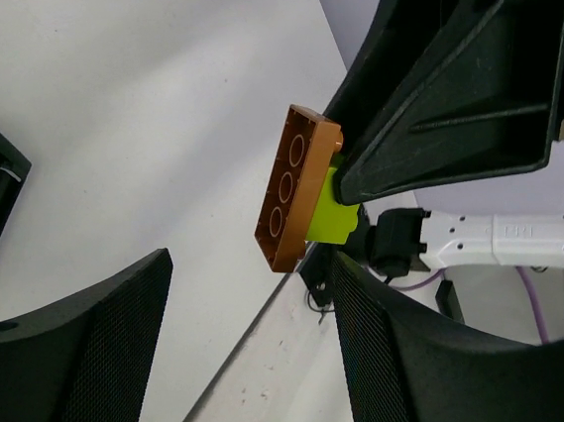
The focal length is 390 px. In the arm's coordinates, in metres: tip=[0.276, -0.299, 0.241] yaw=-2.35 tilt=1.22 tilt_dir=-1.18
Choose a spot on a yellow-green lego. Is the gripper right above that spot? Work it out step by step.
Yellow-green lego: pixel (335, 219)
Spot straight below the gripper: (47, 263)
Offset right in the image ≈ 0.022 m
Offset up in the image ≈ 0.015 m
Image right, in the arm's axes = (cos(yaw), sin(yaw)) = (cos(-2.35), sin(-2.35)) = (-0.703, -0.711)
Image up, in the arm's axes = (-sin(yaw), cos(yaw)) = (0.711, -0.703)
Move = offset right × image right + offset up × image up = 0.022 × (-0.703, -0.711) + 0.015 × (0.711, -0.703) = (-0.005, -0.026) m
New position = tip + move = (0.276, -0.299) + (-0.005, -0.026) = (0.271, -0.325) m
Distance to move = √((-0.005)² + (-0.026)²) = 0.026 m
Lined up (within 0.02 m)? 0.026 ≥ 0.02, so no
